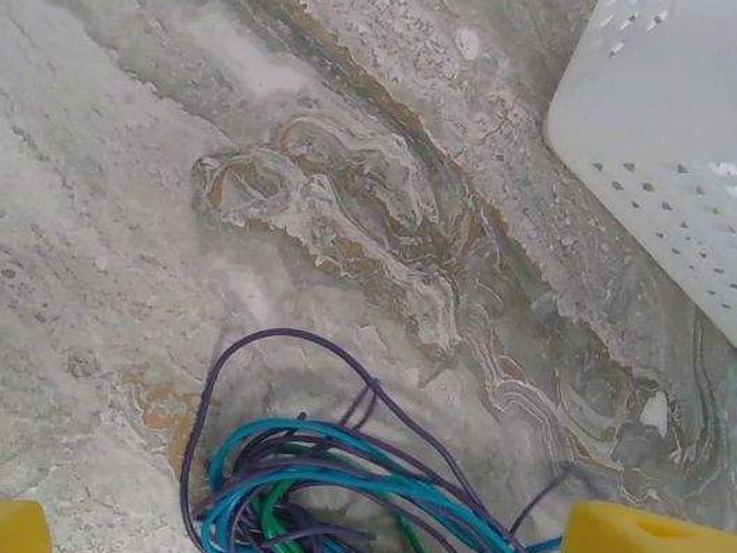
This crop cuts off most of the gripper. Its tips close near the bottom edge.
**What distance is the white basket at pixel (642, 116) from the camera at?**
Approx. 0.156 m

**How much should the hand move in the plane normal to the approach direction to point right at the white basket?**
Right: 0.097 m, up: 0.059 m

